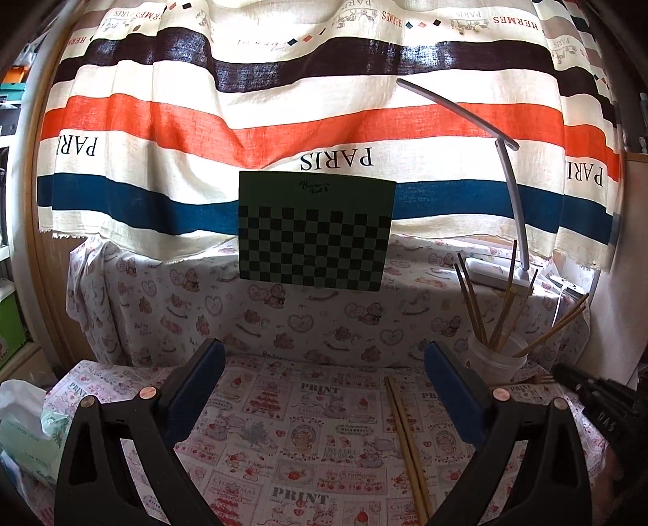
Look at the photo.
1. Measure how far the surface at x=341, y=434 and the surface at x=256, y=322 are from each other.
about 7.5 inches
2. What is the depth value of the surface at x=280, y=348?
about 13.9 inches
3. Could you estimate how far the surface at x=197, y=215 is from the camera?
about 12.6 inches
